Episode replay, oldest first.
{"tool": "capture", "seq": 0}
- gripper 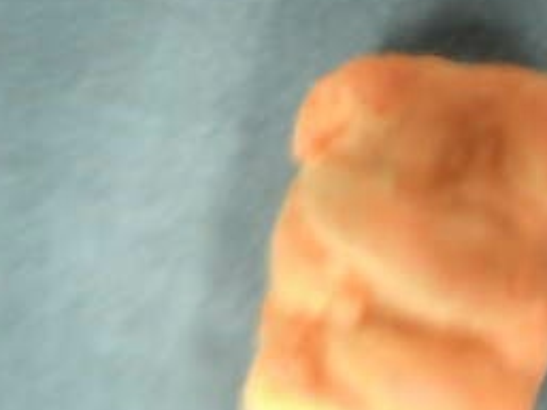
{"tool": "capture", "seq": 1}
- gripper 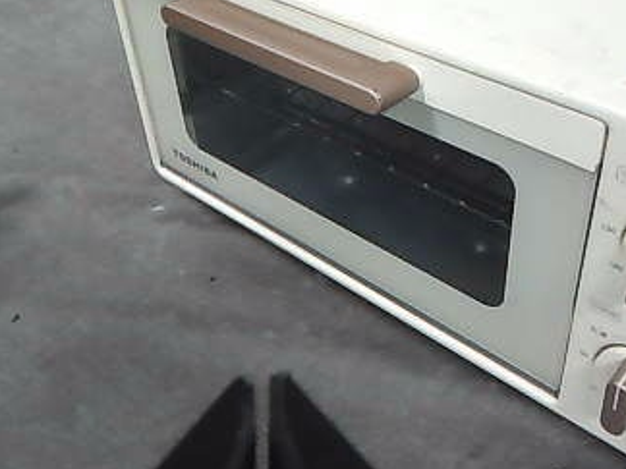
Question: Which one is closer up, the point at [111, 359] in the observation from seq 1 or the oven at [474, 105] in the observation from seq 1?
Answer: oven at [474, 105] in the observation from seq 1

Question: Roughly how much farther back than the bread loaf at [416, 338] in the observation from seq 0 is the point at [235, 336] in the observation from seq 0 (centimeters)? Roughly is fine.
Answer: 6

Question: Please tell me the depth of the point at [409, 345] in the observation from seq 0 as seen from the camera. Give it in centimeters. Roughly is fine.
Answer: 16

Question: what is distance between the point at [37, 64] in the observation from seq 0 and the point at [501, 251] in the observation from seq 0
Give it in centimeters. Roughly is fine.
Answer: 12

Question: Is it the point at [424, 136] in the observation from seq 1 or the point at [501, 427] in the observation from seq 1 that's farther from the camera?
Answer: point at [501, 427] in the observation from seq 1

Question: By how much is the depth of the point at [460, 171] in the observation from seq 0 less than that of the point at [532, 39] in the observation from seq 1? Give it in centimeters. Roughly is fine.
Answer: 18

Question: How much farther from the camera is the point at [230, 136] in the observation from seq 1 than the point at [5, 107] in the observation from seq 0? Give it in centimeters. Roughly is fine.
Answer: 28

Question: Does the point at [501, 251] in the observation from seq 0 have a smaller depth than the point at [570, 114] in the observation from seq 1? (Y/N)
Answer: Y

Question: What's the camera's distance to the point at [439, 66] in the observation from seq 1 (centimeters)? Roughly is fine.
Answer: 35

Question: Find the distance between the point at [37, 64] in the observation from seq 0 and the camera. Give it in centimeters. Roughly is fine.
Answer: 23

